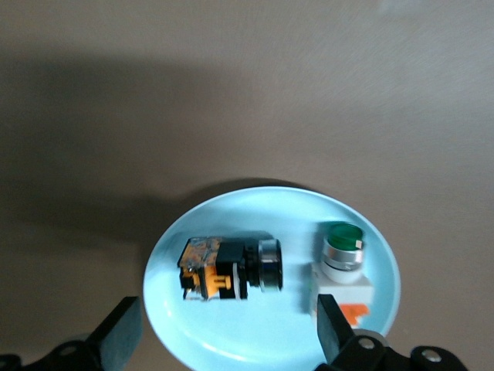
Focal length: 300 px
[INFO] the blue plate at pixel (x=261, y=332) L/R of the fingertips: right
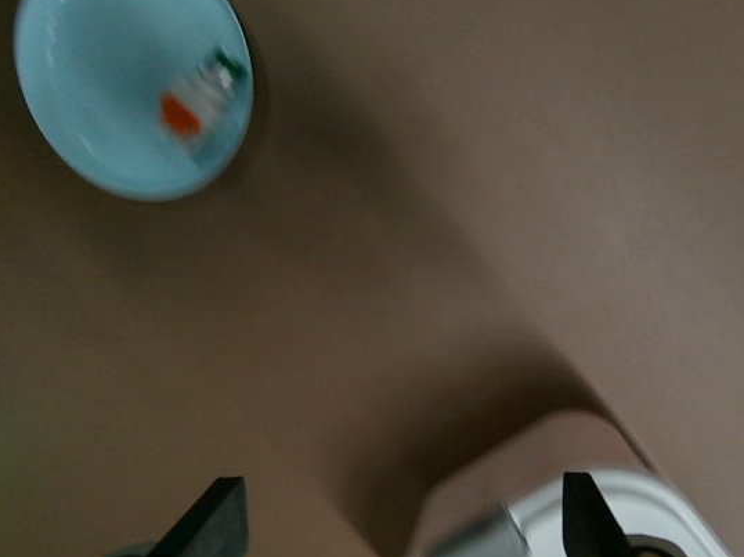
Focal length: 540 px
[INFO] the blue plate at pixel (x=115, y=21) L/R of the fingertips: left
